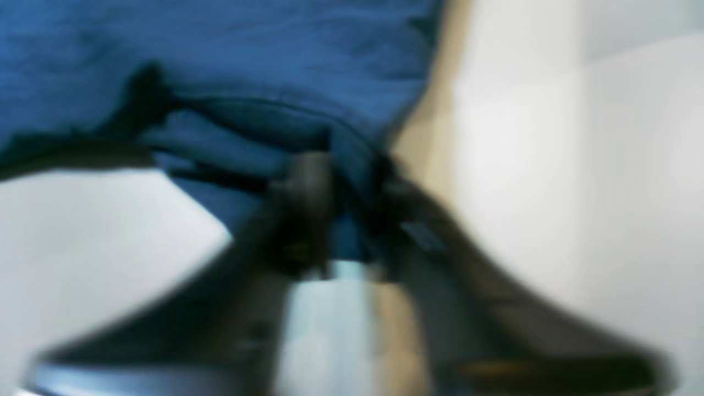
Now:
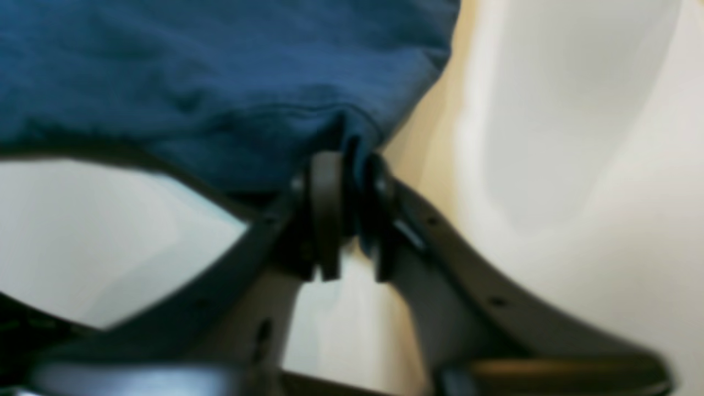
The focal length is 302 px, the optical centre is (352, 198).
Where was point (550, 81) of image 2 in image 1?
[660, 211]
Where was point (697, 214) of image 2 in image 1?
out of view
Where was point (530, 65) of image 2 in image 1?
[623, 189]
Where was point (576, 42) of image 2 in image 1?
[686, 140]
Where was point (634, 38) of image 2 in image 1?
out of view
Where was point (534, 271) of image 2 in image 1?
out of view
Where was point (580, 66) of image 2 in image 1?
[702, 180]
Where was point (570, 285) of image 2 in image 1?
out of view
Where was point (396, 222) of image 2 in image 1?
on the gripper
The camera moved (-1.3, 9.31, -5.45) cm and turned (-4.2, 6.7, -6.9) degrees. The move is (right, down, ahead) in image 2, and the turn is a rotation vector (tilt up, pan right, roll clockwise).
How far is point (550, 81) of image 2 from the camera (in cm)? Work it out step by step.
Match in image 1: (660, 211)
Lens distortion: small
Corrected for the turn = (660, 211) rotated by (4.2, -6.7, 6.9) degrees = (592, 220)
Shift in y = 220 - 81 = 139 px
Pixels from centre = 220 - 198 = 22 px
Depth = (focal length · move down - pixels from centre · move ahead) / shift = (302 · 9.31 - 22 · (-5.45)) / 139 = (2811.62 - (-119.9)) / 139 = 2931.52 / 139 = 21.1 cm
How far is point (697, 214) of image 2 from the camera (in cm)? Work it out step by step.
Match in image 1: out of view, so can't triangulate
Depth ≈ 19.0 cm
